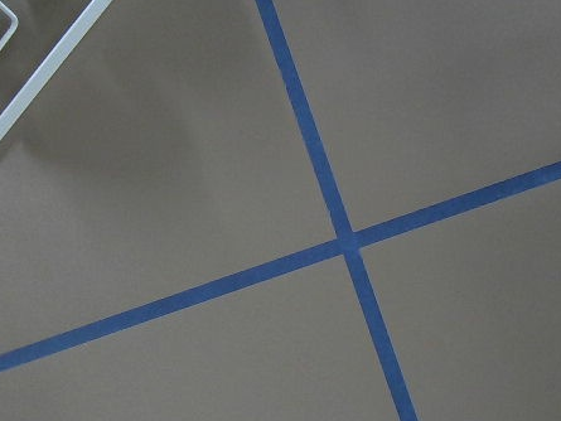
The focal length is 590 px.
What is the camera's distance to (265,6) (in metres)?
0.366

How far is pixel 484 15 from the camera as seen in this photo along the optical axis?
348 mm

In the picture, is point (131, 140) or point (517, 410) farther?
point (131, 140)

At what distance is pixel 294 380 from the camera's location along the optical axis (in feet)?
1.141

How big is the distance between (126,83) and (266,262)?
14.1cm

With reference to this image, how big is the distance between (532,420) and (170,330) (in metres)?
0.221

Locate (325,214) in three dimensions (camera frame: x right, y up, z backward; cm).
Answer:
(2.7, -0.3, -35.2)

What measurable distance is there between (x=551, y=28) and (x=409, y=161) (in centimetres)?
11.6

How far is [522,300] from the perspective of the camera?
33.3 cm

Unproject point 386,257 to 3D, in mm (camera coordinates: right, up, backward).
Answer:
(63, -28, -345)

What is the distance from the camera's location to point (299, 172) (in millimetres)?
356

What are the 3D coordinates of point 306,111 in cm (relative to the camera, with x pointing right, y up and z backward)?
(1.6, 6.0, -35.8)

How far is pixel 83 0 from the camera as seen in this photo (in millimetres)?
380

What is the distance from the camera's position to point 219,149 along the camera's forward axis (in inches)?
14.31

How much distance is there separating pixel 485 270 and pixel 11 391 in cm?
29.9

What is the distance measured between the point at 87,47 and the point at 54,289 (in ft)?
0.498

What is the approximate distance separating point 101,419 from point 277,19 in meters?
0.267

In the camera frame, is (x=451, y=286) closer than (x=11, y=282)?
Yes

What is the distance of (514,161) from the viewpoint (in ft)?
1.112

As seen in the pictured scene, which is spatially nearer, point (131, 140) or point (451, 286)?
point (451, 286)

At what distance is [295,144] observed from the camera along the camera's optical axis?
1.173ft
